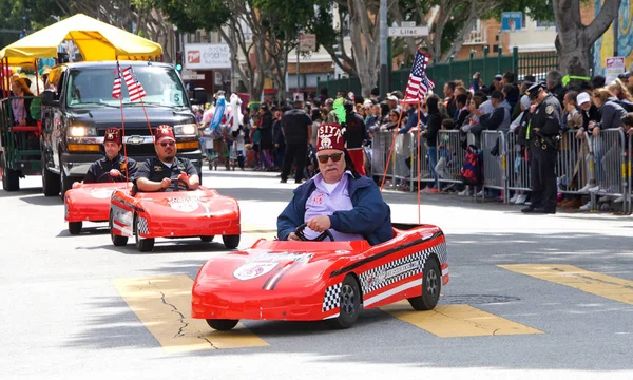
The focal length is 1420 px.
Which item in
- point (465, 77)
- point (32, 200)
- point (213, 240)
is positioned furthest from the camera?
point (465, 77)

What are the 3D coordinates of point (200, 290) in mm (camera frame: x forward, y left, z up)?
(9961, 813, -709)

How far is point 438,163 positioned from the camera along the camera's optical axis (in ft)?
89.4

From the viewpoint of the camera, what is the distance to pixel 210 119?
43.2 meters

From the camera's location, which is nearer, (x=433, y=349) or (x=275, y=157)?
(x=433, y=349)

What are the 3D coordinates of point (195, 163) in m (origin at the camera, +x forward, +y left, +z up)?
(25.44, 2.17, 0.48)

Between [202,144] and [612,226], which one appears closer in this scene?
[612,226]

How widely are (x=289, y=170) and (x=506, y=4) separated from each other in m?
25.0

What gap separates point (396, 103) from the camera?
30000 millimetres

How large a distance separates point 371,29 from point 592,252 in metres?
34.1

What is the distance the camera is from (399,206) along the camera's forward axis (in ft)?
76.9

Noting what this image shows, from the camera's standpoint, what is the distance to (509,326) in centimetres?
1000

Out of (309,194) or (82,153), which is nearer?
(309,194)

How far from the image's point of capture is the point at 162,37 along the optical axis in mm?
73750

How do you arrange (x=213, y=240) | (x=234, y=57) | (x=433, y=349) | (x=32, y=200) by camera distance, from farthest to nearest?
(x=234, y=57)
(x=32, y=200)
(x=213, y=240)
(x=433, y=349)

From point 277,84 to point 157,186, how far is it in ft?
151

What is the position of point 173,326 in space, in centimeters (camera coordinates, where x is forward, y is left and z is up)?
(1049, 106, -101)

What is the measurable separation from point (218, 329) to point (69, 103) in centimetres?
1649

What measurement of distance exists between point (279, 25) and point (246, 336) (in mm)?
49371

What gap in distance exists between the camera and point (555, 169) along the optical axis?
22625mm

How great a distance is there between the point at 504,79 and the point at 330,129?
14434 mm

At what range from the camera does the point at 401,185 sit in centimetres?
2953

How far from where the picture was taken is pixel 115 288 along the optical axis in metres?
13.1
